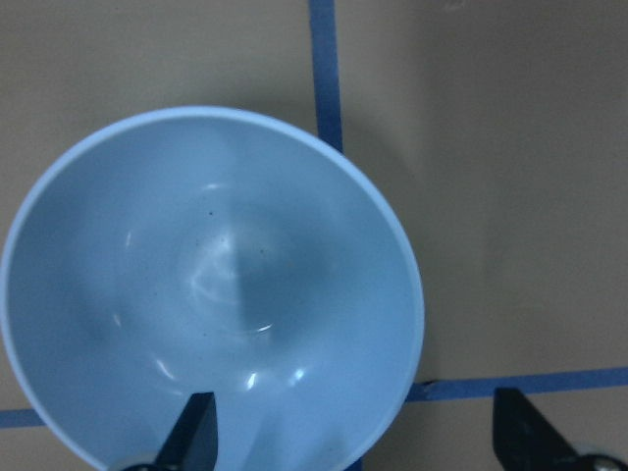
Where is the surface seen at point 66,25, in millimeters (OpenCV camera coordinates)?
(-98, -81, 176)

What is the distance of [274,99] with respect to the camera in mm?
185

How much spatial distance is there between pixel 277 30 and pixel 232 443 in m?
0.168

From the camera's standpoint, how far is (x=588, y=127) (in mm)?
188

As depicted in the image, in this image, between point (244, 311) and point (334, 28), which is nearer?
point (334, 28)

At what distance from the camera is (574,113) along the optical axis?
186mm

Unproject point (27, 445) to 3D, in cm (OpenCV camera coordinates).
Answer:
(-14.5, 10.5, 22.5)

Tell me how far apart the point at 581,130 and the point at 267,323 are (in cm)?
15.6

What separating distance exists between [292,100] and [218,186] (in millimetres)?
46

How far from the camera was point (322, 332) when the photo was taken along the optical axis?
200mm

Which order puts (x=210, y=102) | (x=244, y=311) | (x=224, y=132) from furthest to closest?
(x=244, y=311), (x=210, y=102), (x=224, y=132)

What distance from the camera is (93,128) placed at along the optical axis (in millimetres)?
188

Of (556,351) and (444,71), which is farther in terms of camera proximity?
(556,351)

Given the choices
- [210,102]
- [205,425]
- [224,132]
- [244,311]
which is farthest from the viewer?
[244,311]

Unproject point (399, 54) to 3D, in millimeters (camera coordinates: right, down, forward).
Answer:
(30, -70, 180)

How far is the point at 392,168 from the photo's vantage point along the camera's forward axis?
192 millimetres

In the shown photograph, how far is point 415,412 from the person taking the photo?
225 mm

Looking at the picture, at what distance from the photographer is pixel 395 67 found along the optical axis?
0.181 m

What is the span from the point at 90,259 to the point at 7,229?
0.058 meters

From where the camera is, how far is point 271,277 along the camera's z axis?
20.2 cm

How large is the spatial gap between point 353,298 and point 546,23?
13.1 centimetres

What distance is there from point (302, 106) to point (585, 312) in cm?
15.9

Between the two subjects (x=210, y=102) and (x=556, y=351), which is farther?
(x=556, y=351)
